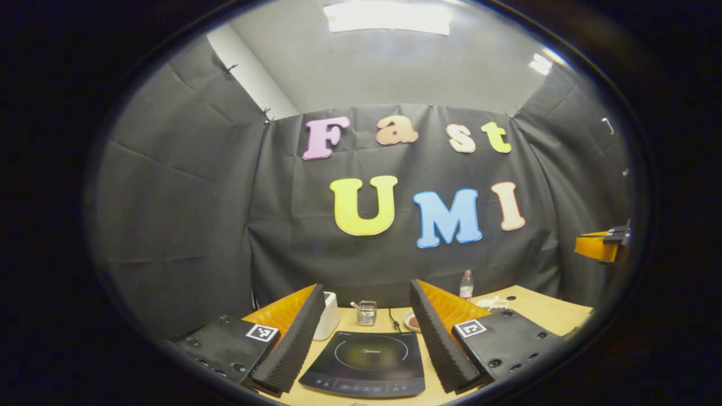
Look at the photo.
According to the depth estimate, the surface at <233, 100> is 81.8 cm from the camera.
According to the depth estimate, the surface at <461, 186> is 93.2 cm from the camera.
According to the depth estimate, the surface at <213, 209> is 71.2 cm from the camera.
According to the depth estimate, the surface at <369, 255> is 89.6 cm from the camera.
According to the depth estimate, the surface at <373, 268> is 87.9 cm from the camera.
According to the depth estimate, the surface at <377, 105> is 119.4 cm from the camera.
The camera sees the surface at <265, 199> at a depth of 100.1 cm.
